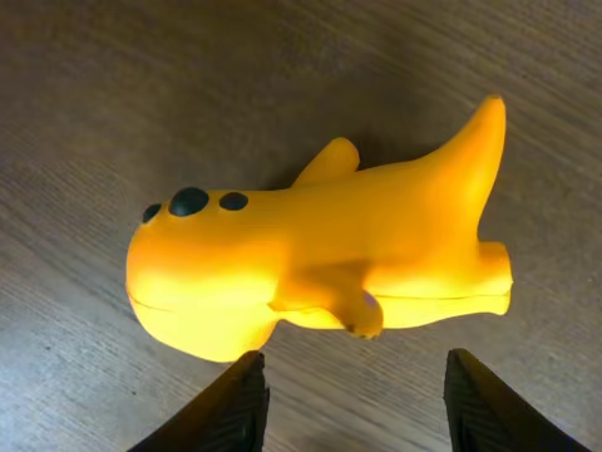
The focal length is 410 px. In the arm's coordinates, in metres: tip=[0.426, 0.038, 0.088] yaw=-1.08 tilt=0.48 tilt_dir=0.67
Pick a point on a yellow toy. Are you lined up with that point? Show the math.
Yellow toy: pixel (349, 251)
Going straight down, the gripper lands at: (366, 336)
Offset right in the picture ≈ -0.007 m
Offset up in the picture ≈ 0.027 m
Picture right, in the arm's axes = (cos(yaw), sin(yaw)) = (cos(-1.08), sin(-1.08)) = (0.471, -0.882)
Picture up, in the arm's axes = (-sin(yaw), cos(yaw)) = (0.882, 0.471)
Move = offset right * picture right + offset up * picture up = -0.007 * (0.471, -0.882) + 0.027 * (0.882, 0.471) = (0.021, 0.019) m
Goal = tip + move = (0.426, 0.038) + (0.021, 0.019) = (0.447, 0.057) m
Distance to move = sqrt(0.021^2 + 0.019^2) = 0.028 m
Lined up (within 0.02 m)? 0.028 >= 0.02, so no
